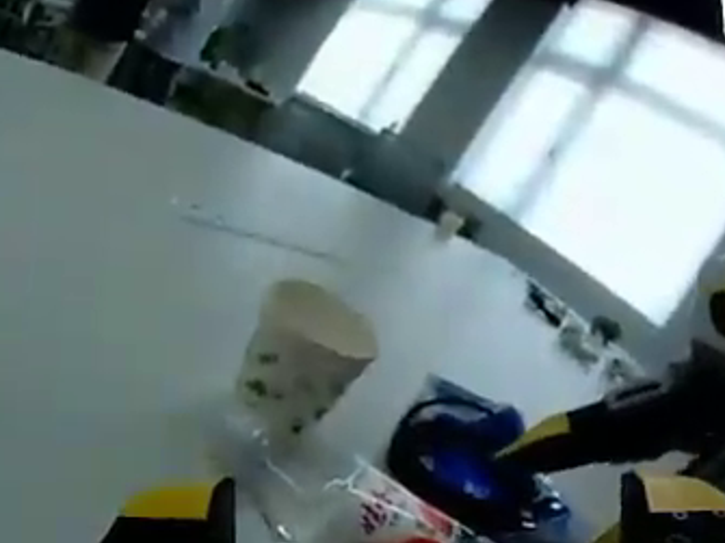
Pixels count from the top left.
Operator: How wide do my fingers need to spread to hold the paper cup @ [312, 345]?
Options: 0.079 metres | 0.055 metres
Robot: 0.055 metres
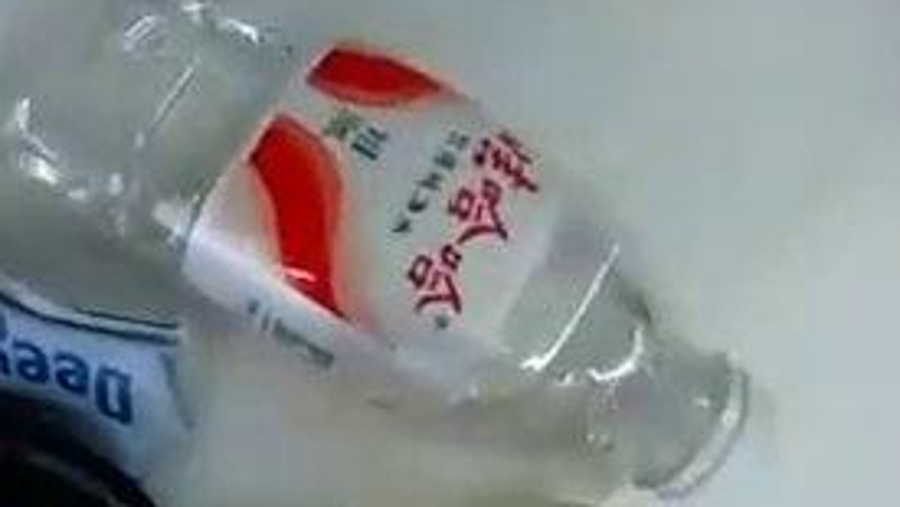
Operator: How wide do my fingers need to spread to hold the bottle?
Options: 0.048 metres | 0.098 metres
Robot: 0.048 metres
